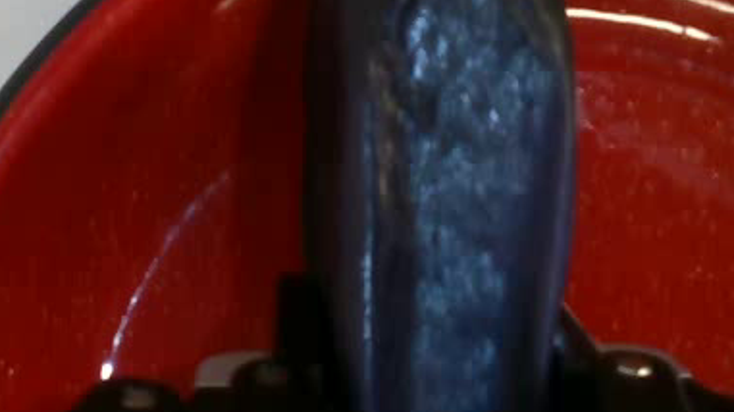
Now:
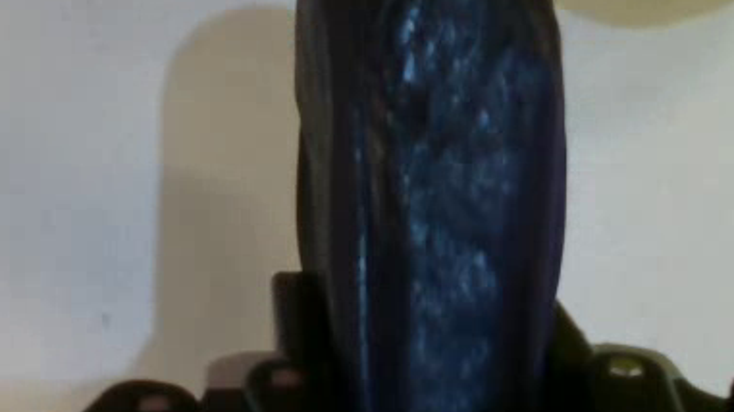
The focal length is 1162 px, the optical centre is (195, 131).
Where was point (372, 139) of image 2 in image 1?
moved
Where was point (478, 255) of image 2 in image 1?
moved
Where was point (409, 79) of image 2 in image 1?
moved
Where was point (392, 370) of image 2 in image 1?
moved
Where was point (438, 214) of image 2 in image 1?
moved
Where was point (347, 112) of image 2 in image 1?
moved
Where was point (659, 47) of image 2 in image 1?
out of view
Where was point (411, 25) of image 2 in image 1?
moved
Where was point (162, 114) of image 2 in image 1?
out of view
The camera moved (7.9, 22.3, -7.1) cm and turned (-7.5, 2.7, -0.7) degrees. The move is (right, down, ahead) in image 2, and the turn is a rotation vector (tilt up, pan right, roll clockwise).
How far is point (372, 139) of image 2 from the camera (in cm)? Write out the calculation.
In image 1: it moved, so can't triangulate
Depth by eye ≈ 14.8 cm
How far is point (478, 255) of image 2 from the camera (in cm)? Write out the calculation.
In image 1: it moved, so can't triangulate
Depth by eye ≈ 14.7 cm
